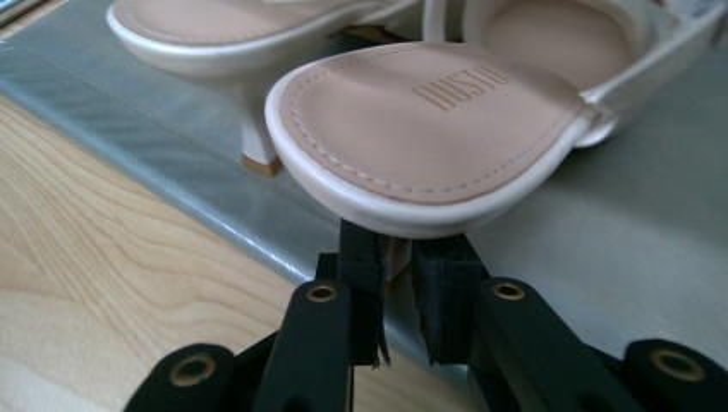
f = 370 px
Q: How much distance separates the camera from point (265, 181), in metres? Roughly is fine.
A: From the lens, point (265, 181) is about 0.15 m away.
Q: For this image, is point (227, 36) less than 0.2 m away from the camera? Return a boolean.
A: True
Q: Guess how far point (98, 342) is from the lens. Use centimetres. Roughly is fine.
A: Seen from the camera, point (98, 342) lies at a depth of 13 cm.
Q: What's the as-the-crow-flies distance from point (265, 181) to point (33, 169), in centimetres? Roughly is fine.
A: The distance from point (265, 181) to point (33, 169) is 11 cm.
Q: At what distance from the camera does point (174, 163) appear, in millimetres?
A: Point (174, 163) is at a depth of 159 mm.
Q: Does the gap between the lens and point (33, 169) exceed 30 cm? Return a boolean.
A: False
